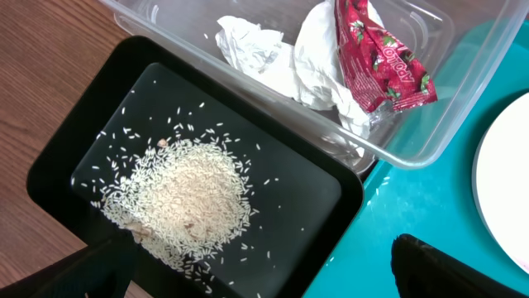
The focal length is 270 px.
Camera distance of the red snack wrapper at (386, 75)?
[a] 5.0 cm
[b] 10.3 cm
[c] 20.9 cm
=> [c]
Lateral offset direction of the red snack wrapper at (386, 75) relative to the TCP: left or right?
[a] left
[b] right
=> [b]
Find how much the red snack wrapper at (386, 75) is above or below the end effector axis, per the wrist camera.
[a] down by 3.2 cm
[b] up by 3.2 cm
=> [b]
